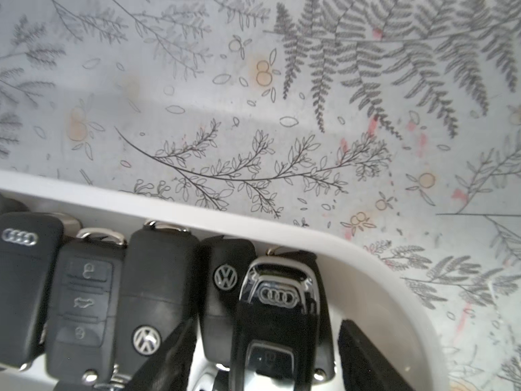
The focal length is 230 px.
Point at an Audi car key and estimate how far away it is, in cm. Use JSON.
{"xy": [279, 305], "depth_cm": 10.2}
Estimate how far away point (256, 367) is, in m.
0.102
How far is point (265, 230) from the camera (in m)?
0.068
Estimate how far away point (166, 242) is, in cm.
10.2
